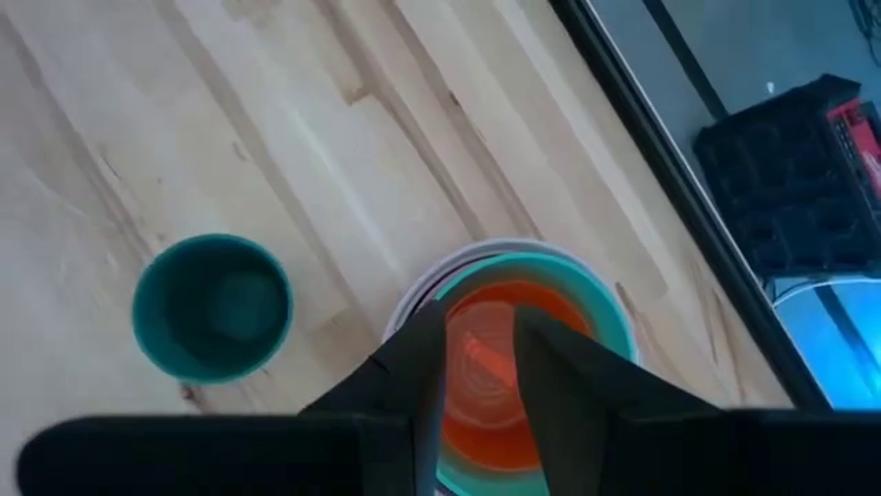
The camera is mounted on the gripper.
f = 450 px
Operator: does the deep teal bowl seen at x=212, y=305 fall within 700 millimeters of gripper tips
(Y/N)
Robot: Y
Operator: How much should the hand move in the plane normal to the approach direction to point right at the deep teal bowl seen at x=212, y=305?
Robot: left: 174 millimeters / down: 99 millimeters
